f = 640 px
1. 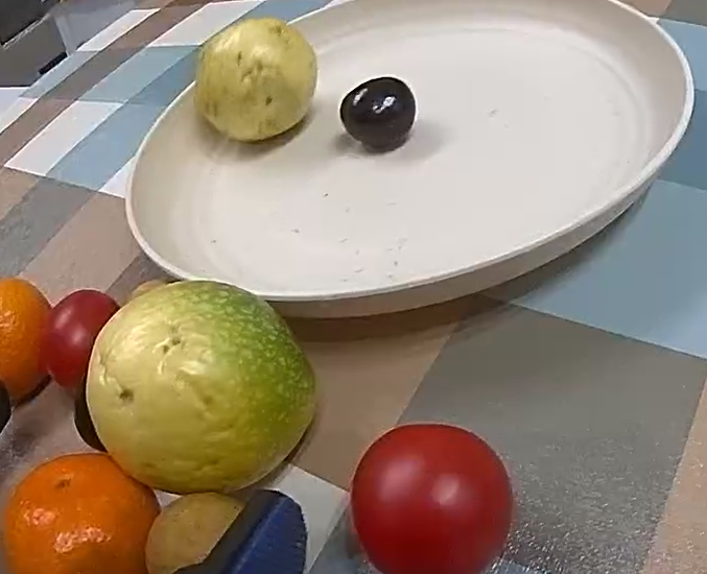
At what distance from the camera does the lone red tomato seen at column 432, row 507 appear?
10.7 cm.
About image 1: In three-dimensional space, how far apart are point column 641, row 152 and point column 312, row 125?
13.0 cm.
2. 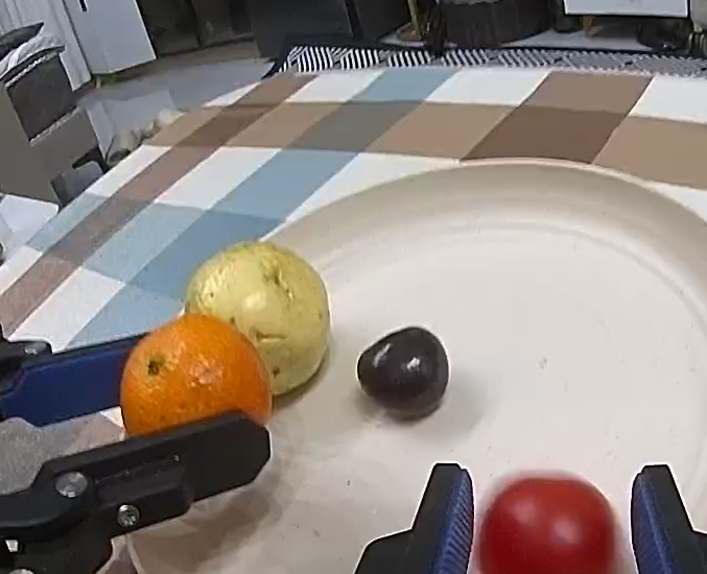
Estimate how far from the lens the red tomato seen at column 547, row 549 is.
11.1 cm.
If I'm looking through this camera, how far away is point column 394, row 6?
206.4 cm.
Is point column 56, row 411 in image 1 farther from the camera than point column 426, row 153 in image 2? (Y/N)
N.
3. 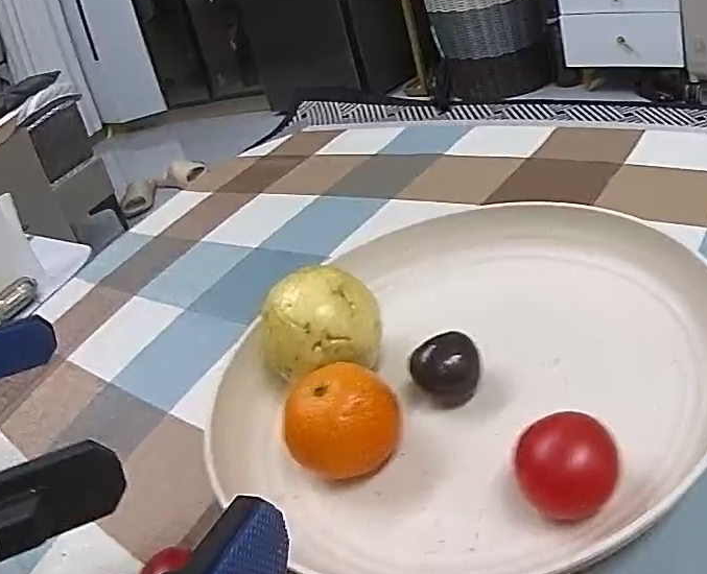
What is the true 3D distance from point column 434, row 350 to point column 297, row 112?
224.4 cm.
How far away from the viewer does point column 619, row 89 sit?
167.5 cm.
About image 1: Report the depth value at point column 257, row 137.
23.7 cm.
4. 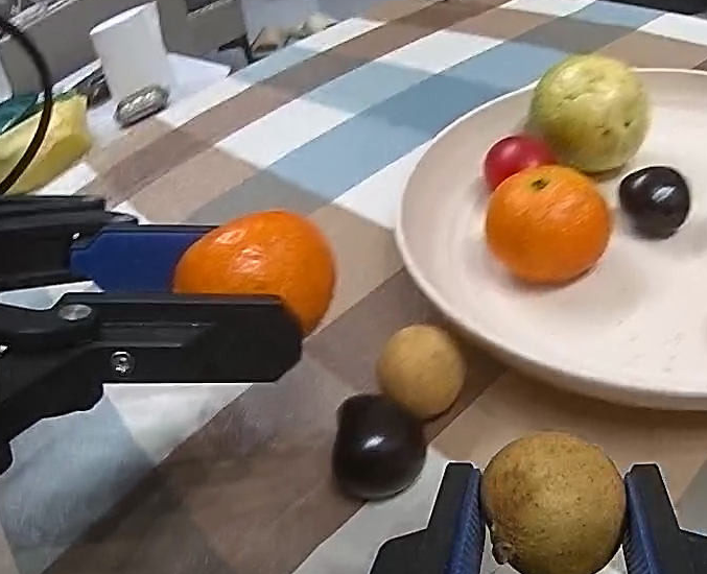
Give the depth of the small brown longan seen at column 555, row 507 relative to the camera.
9.8 cm.
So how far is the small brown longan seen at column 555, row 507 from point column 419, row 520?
6.8 cm.
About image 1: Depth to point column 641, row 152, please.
18.2 cm.
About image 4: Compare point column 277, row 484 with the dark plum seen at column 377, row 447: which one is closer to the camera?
The dark plum seen at column 377, row 447.
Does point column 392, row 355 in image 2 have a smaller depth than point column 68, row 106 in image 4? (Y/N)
Y.
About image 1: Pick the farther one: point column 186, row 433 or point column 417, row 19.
Point column 417, row 19.
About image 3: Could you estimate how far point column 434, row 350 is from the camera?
22.8 cm.
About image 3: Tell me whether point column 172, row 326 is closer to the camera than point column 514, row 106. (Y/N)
Y.
